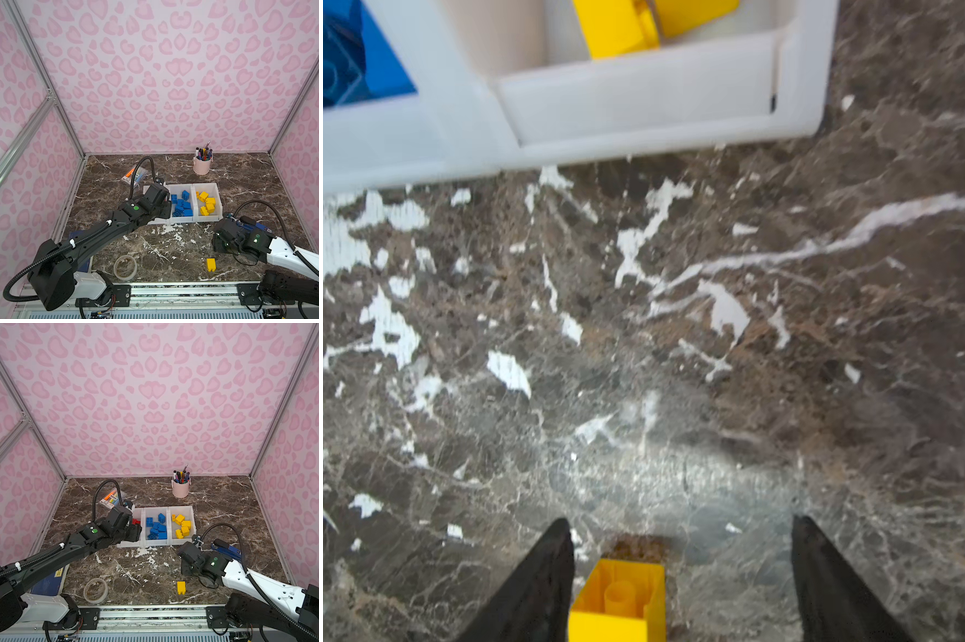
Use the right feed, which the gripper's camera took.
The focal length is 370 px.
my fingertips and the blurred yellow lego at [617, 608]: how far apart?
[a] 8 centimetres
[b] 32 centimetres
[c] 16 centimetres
[a]
